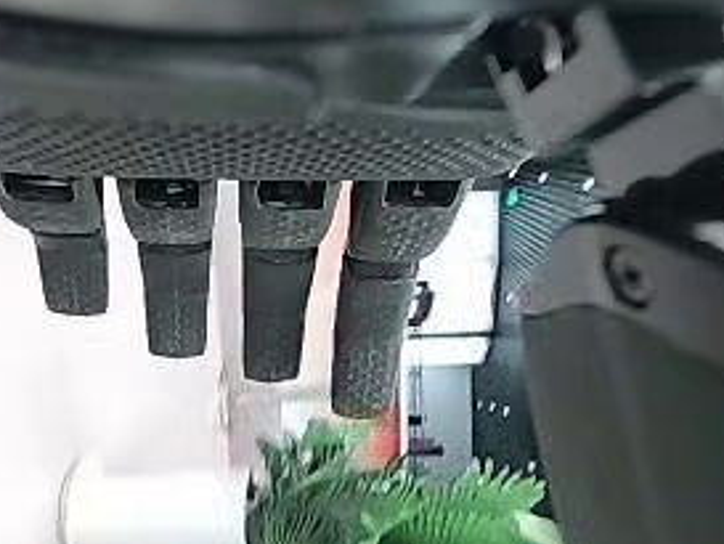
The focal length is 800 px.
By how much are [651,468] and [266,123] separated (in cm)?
4.3

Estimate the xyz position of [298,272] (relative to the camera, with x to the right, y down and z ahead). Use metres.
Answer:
(-0.011, 0.000, 0.144)

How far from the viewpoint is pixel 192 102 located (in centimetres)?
6.4

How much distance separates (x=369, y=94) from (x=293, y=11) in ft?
0.038

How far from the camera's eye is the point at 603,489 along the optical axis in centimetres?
7.6

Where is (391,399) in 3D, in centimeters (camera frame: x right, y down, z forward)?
(0.6, 2.7, 17.3)

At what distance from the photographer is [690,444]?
66 mm

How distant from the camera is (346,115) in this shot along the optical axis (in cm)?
7.0

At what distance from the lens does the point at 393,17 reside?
0.191ft

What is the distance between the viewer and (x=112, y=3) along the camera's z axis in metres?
0.055

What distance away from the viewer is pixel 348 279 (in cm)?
14.7

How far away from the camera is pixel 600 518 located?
0.078 metres

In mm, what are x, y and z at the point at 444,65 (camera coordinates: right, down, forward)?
(5, -15, 65)

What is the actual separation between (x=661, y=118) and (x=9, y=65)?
0.046 meters

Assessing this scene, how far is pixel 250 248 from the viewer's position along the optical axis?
139 millimetres

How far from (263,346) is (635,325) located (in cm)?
11.0

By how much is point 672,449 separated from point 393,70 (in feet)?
0.119
